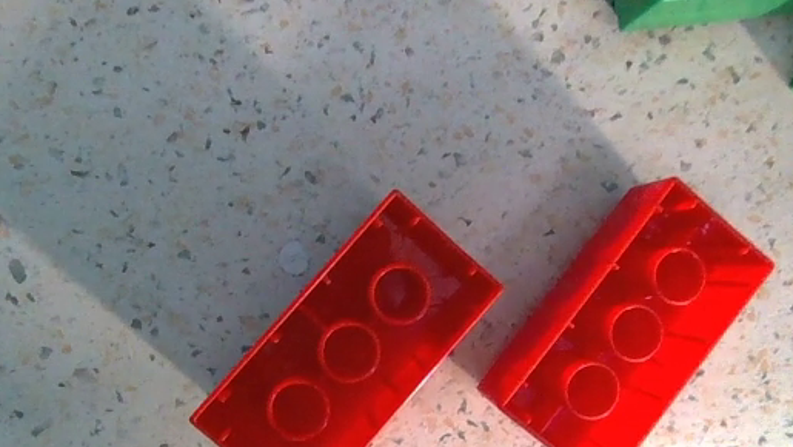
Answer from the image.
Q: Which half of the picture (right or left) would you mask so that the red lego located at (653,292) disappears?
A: right
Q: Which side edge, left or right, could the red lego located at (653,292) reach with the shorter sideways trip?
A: right
